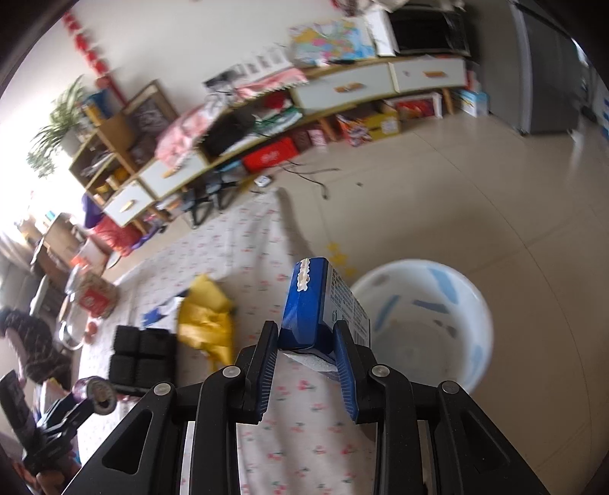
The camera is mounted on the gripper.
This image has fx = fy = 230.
What's the distance between pixel (192,88) and the blue carton near (323,308)? 143.5 cm.
Find the depth of the blue carton near (323,308). 11.6 cm.
pixel (326,347) further from lens than the white bin near (483,323) No.
Depth of pixel (430,329) from the viewer? 36.3 cm.
quick check: pixel (440,336) or pixel (192,88) closer to cam? Pixel (440,336).
Give the 3D distance separating pixel (430,329) and the white bin near (483,323). 16.6 cm.
Along the viewing direction, how far away is pixel (262,348)? 9.0 cm.
